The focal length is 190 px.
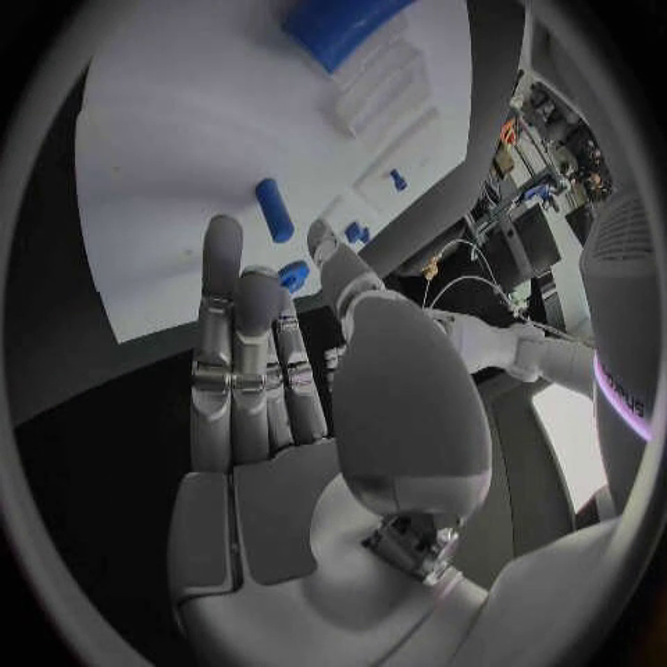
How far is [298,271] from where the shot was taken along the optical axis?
265 mm

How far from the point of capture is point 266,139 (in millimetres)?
92

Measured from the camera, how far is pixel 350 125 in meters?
0.11

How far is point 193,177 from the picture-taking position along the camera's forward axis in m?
0.08

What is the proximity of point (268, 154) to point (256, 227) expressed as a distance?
61 mm

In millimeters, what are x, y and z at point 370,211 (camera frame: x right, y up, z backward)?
(60, 137, -240)

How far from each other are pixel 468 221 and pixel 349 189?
120.2 cm

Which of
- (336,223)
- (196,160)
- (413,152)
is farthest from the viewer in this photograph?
(336,223)

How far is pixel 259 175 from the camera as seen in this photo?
11.1 centimetres

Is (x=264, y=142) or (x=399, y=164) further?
(x=399, y=164)

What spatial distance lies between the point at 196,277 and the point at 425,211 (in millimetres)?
432

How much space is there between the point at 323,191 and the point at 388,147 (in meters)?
0.07

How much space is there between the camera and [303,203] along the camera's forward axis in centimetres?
16.7

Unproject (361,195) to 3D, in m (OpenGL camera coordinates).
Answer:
(0.041, 0.132, -0.199)

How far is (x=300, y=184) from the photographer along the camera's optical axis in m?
0.14

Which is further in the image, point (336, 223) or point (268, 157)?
point (336, 223)

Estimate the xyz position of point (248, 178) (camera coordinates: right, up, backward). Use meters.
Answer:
(-0.056, 0.087, -0.107)

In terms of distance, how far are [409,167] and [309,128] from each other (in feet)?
0.47

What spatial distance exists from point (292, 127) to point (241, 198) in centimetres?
5.5

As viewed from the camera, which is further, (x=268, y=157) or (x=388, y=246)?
(x=388, y=246)

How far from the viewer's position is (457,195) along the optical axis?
1.112ft

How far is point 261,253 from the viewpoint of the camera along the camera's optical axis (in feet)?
0.65

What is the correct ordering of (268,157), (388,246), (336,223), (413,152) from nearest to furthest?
(268,157)
(413,152)
(336,223)
(388,246)
